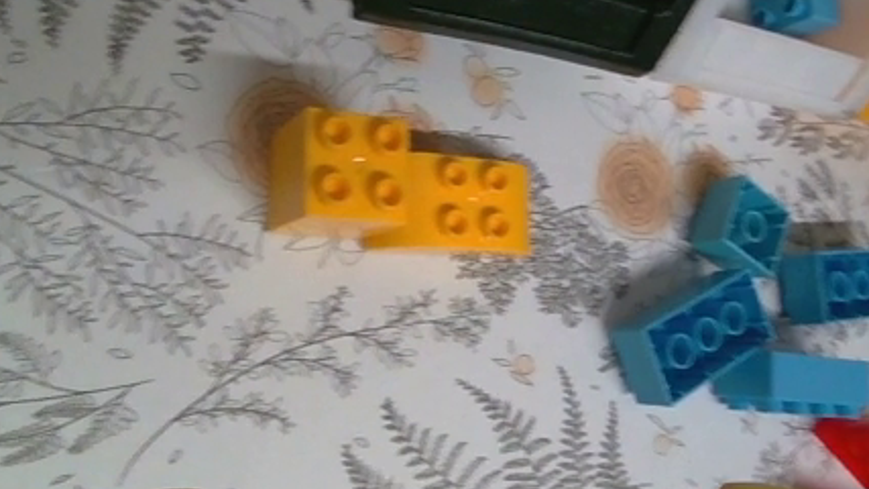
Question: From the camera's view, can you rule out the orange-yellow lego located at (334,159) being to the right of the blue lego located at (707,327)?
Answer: yes

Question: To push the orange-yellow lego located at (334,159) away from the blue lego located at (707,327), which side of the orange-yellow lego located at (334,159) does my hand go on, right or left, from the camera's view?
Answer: right

